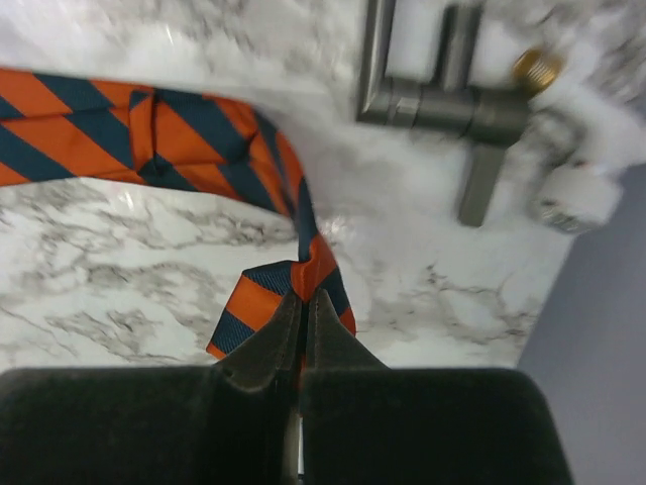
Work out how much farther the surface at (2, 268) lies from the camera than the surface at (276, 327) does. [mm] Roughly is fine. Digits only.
145

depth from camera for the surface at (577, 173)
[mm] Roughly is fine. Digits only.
214

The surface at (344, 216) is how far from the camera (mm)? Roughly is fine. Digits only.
244

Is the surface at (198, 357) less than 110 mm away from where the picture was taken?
no

